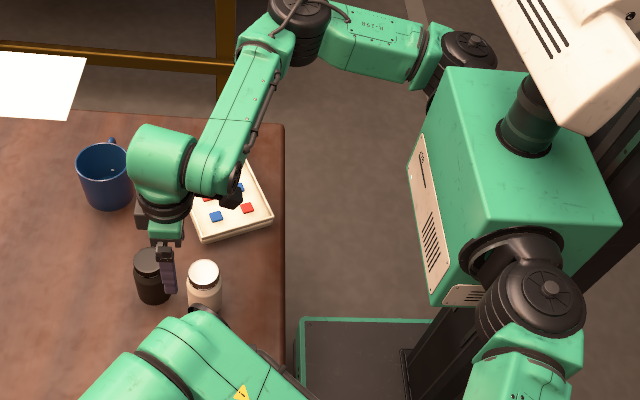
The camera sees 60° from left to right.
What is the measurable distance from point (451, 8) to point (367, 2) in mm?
460

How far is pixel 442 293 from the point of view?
71.2cm

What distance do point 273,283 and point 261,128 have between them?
0.378m

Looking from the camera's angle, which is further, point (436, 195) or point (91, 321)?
point (91, 321)

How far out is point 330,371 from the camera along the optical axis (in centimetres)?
140.7

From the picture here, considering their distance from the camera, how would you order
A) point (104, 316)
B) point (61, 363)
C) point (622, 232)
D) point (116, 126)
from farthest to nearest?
point (116, 126) > point (104, 316) > point (61, 363) > point (622, 232)

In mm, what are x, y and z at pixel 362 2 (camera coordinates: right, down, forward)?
(220, -1022, 2860)

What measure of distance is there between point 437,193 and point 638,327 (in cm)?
156.2

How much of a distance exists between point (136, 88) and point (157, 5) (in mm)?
579

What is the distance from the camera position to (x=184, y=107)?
2231 millimetres

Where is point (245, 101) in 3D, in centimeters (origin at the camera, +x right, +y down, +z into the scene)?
(-9.0, -11.9, 66.7)

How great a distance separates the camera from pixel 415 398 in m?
1.346

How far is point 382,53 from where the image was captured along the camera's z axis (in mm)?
781

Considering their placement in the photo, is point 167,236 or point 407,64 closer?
point 167,236

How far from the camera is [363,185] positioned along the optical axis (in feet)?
6.936

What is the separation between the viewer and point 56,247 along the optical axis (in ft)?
3.148

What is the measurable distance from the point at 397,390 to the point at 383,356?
0.093 m

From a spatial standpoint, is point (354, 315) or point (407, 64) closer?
point (407, 64)

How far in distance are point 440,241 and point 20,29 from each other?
2336 millimetres

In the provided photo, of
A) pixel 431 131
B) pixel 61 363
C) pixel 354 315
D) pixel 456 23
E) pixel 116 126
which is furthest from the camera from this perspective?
pixel 456 23

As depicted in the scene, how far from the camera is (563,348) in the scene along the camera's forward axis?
0.533 metres

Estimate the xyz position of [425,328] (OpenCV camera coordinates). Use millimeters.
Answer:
(289, 353, 1516)

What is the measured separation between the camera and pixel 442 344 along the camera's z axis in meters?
1.186
